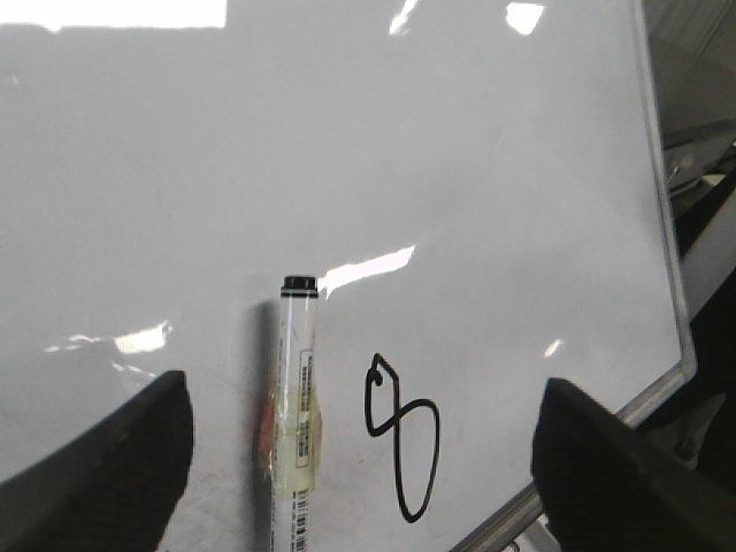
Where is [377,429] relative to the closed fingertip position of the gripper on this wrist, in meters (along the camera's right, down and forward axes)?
(0.004, 0.046, 0.137)

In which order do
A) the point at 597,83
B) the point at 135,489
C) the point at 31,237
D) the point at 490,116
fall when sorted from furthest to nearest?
1. the point at 597,83
2. the point at 490,116
3. the point at 31,237
4. the point at 135,489

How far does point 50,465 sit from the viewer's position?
0.077 meters

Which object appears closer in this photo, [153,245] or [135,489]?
[135,489]

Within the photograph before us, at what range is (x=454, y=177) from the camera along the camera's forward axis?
0.286 m

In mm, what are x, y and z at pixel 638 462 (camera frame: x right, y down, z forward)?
(39, 31, 83)

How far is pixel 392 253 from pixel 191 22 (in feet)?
0.408

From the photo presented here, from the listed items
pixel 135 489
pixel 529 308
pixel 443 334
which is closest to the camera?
pixel 135 489

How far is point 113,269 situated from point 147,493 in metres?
0.110

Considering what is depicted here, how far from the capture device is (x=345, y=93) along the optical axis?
0.794 ft

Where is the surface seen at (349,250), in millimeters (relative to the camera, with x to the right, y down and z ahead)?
(-8, -1, 244)

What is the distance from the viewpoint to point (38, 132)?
17.0 centimetres

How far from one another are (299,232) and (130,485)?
0.151m

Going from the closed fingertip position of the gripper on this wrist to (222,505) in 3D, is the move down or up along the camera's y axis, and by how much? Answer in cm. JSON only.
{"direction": "down", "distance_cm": 5.9}

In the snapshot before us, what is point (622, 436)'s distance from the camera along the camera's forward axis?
91 millimetres

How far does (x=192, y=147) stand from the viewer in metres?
0.200

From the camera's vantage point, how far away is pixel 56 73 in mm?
172

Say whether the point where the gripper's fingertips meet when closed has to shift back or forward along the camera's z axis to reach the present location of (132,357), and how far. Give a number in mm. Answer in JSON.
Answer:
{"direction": "forward", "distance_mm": 71}

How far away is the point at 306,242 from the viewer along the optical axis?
23.0 cm

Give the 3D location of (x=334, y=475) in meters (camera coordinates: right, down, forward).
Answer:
(-0.014, 0.093, 0.238)

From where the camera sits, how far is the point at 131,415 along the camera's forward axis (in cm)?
9.1

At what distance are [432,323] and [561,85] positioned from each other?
0.572ft

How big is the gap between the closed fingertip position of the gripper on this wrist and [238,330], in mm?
107

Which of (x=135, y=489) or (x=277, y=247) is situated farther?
(x=277, y=247)

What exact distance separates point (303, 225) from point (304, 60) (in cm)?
6.6

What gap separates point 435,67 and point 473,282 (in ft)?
0.359
